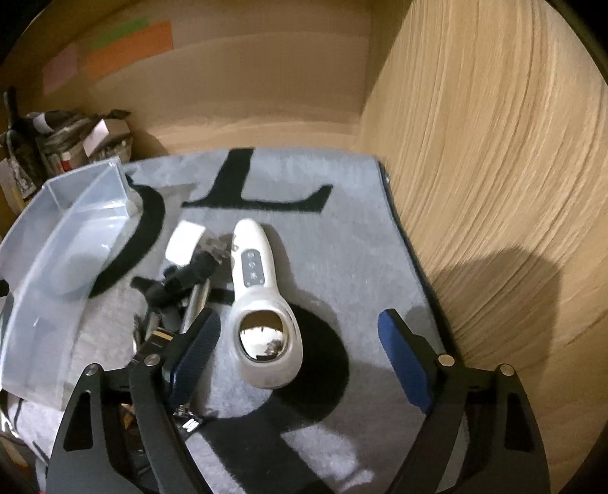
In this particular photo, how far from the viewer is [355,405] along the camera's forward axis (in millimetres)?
118

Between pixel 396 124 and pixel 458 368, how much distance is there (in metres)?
0.25

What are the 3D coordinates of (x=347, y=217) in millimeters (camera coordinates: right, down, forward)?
(51, -36, 238)

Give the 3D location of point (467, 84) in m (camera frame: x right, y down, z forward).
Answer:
(0.114, -0.113, 0.096)

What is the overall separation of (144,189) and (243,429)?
315 mm

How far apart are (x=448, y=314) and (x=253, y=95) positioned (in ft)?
1.29

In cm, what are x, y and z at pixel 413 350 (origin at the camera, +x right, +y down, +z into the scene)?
(4.2, 3.6, 7.4)

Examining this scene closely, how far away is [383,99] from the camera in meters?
0.24

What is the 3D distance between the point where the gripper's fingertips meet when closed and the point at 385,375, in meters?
0.07

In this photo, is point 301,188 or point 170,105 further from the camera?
point 170,105

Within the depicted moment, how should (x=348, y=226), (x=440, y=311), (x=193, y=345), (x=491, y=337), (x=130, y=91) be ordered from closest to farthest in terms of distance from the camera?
(x=193, y=345)
(x=491, y=337)
(x=440, y=311)
(x=348, y=226)
(x=130, y=91)

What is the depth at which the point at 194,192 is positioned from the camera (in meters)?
0.26

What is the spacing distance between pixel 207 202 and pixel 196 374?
0.22 meters

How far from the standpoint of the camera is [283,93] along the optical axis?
31.6 cm

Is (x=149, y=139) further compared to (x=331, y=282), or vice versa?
(x=149, y=139)

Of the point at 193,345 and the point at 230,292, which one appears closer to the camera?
the point at 193,345

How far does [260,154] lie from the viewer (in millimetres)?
315

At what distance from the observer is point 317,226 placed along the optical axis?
0.750 feet

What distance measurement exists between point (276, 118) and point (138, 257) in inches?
11.96

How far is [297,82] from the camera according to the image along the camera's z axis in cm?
30.2

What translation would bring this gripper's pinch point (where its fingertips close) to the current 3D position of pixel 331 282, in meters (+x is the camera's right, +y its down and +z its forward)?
(0.025, -0.013, 0.054)

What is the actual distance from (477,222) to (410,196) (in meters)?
0.10

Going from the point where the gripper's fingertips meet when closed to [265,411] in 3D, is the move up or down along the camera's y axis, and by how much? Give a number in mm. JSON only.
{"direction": "down", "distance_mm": 57}

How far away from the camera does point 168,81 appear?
27.6 centimetres

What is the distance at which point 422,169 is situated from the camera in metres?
0.18

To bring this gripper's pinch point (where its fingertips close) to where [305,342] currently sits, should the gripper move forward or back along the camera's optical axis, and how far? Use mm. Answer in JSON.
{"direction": "forward", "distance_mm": 19}

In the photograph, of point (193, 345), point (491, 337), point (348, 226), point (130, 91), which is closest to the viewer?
point (193, 345)
